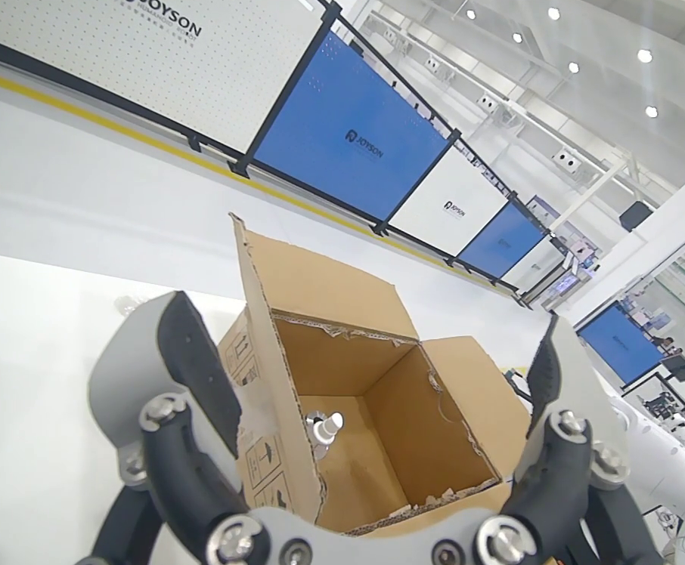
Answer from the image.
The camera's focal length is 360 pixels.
Is the spot at [15, 260] at less than 0.7 meters from the camera? Reply YES or NO.
YES.

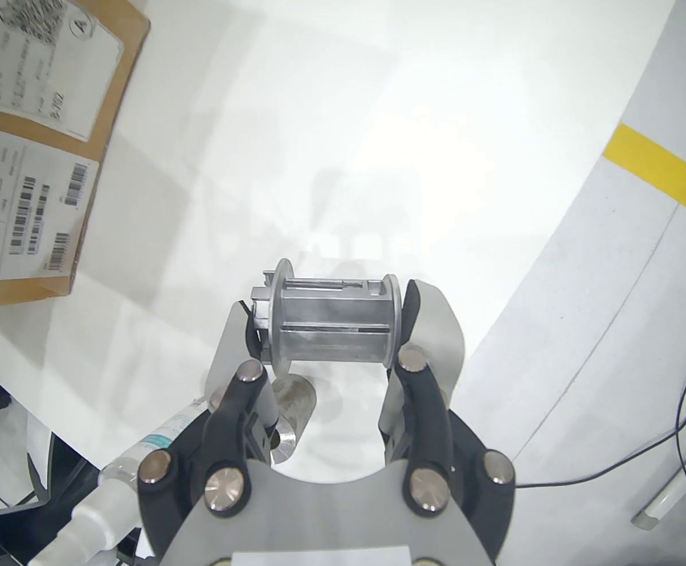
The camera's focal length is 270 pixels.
Is the flanged metal spool at [338, 330] at less than 0.05 meters from the camera? Reply YES or NO.
NO.

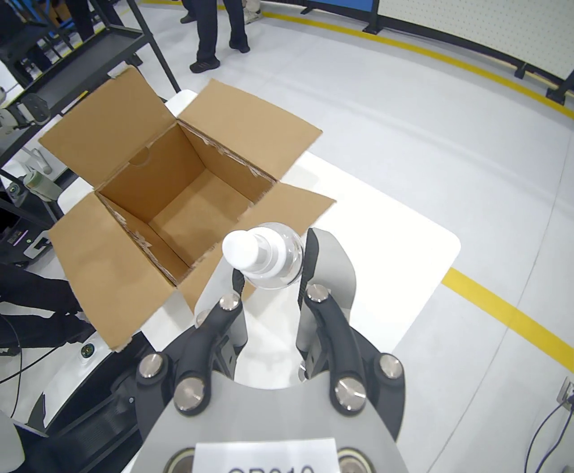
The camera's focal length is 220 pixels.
Is the spot at [203, 32] at less than 0.7 meters from the camera? Reply YES or NO.
NO.

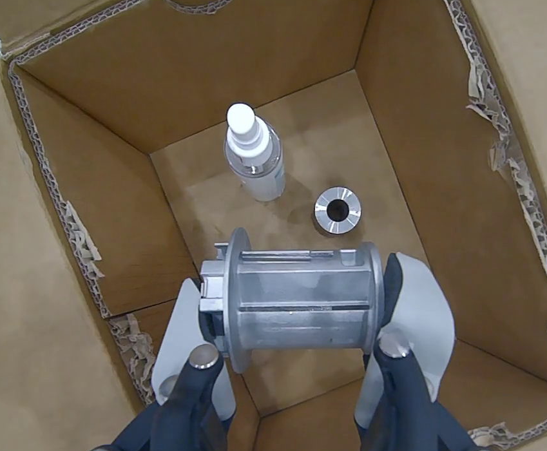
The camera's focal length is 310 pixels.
Is the spot at [335, 270] at less than 0.19 meters from the camera? Reply YES or NO.
YES.

